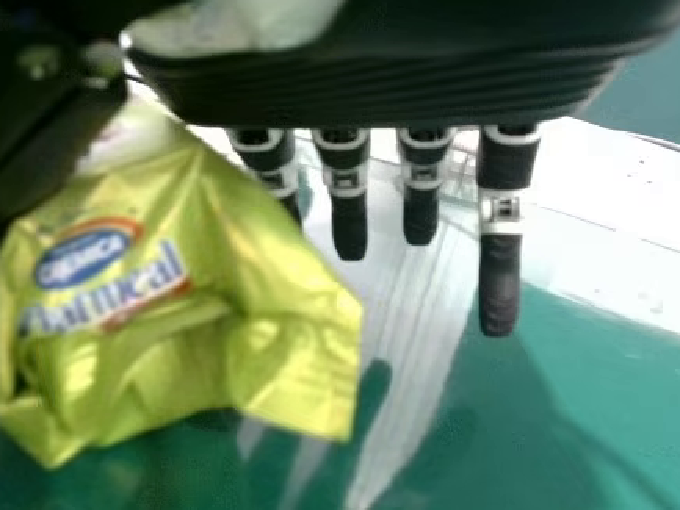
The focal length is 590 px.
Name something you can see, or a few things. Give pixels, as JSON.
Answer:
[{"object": "biscuit packet", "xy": [173, 305]}]

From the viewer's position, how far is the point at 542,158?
0.58 m

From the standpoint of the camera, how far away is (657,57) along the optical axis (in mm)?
568

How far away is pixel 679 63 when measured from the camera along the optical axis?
561mm

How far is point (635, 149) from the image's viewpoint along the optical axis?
566mm

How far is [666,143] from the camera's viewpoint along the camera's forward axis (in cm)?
58.5
